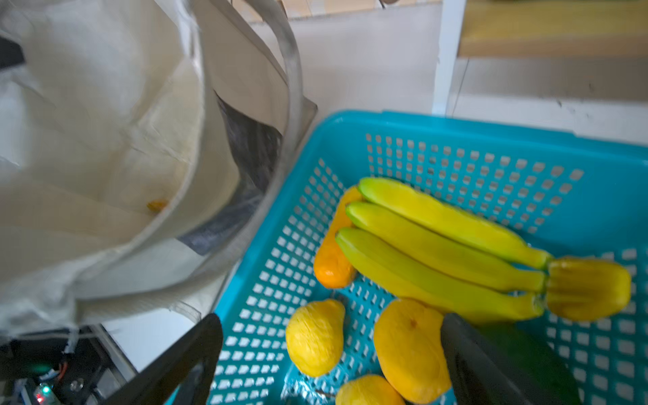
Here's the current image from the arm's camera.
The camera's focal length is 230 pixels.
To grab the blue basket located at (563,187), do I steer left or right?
Right

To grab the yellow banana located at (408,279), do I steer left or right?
Right

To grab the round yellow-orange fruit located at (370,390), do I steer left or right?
Right

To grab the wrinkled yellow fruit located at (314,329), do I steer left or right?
Left

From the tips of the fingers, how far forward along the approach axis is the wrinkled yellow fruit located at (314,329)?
About 3 in

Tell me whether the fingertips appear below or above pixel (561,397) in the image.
Above

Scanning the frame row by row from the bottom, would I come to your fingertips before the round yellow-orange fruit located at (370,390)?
No

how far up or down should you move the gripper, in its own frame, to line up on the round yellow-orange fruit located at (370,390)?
Down by 5 in

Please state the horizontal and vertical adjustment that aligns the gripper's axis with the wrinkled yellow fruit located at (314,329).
Left by 1 in and down by 4 in

